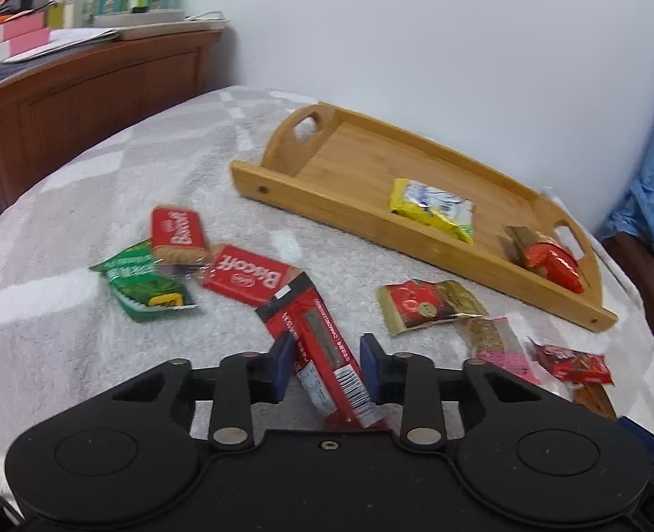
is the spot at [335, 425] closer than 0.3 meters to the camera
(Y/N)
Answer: Y
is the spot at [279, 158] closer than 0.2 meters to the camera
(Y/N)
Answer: N
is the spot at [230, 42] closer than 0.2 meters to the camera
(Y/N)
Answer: N
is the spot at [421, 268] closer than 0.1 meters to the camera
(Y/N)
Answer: N
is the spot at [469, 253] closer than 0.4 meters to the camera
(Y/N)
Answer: Y
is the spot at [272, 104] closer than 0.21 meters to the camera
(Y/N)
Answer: N
